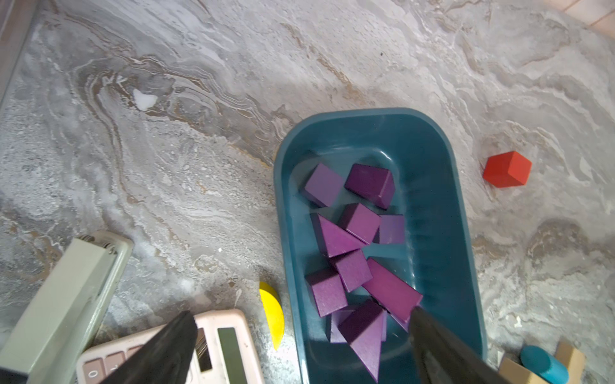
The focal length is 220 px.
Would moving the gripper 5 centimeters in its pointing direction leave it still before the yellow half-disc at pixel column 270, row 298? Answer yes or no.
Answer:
yes
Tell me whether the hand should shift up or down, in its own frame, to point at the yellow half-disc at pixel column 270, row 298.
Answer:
down
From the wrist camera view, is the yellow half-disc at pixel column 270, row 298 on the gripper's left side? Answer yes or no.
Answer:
yes
